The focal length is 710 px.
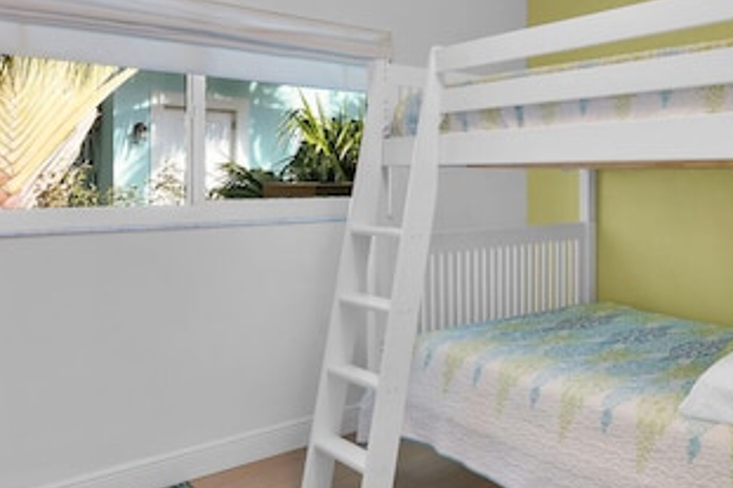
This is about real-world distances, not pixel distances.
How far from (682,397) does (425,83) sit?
4.27 ft

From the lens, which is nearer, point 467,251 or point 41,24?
point 41,24

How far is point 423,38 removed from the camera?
3324mm

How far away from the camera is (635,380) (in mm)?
2023

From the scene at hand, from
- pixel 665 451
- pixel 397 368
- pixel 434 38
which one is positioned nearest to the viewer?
pixel 665 451

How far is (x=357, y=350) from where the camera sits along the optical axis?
329cm

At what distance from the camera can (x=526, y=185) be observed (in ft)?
12.4

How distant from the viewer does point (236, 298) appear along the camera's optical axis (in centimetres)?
299

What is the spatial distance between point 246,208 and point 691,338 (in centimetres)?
185

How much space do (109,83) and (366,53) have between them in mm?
1028

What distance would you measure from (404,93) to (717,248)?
1.50 m

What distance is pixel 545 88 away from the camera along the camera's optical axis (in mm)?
1946

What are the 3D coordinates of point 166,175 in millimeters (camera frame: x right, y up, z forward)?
(-766, 276, 2964)

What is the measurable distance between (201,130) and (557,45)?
1596 millimetres

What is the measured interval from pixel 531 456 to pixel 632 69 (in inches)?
46.2

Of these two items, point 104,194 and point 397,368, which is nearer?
point 397,368

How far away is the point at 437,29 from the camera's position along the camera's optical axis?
3.38m

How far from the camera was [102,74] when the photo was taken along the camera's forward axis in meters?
2.83

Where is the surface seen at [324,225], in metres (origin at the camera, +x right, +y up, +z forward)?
(-0.17, 0.09, 3.16)

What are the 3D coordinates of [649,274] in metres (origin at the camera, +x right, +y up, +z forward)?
(1.33, -0.15, 3.17)

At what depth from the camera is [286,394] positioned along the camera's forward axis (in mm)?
3133

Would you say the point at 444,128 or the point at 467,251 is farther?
the point at 467,251

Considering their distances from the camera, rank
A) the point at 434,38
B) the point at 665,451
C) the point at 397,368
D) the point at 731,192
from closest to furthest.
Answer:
the point at 665,451
the point at 397,368
the point at 731,192
the point at 434,38
